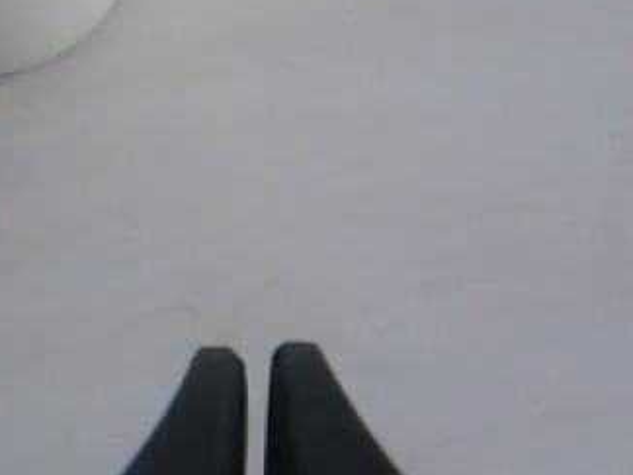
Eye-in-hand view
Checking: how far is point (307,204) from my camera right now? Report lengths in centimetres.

Point (307,204) sits about 30.5 centimeters away.

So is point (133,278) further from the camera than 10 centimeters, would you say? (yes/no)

yes

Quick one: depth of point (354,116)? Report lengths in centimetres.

About 31.2 centimeters.

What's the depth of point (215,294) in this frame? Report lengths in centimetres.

That's 30.0 centimeters.

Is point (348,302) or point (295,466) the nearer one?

The closer one is point (295,466).

